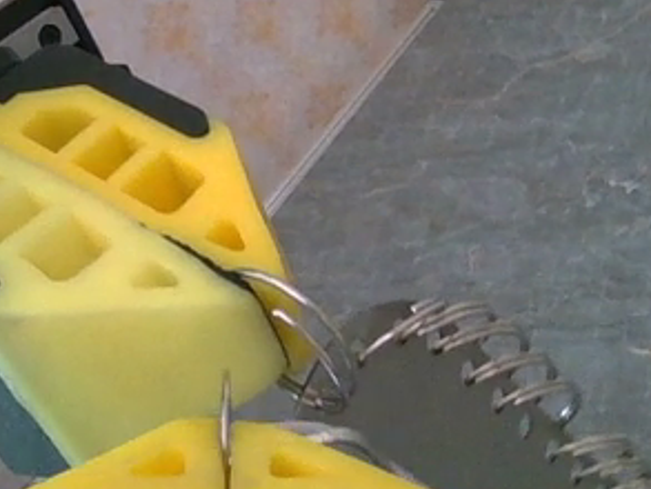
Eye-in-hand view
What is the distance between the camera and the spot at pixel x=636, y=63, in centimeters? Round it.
Depth: 62 cm.
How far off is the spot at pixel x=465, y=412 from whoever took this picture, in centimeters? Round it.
It's roughly 13 cm from the lens.
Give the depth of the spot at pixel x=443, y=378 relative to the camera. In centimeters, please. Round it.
13 cm.
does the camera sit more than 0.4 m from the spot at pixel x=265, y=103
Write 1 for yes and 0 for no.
1
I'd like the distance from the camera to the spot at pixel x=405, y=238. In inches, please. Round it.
Depth: 26 in.
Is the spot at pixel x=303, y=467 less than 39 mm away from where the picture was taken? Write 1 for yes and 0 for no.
0
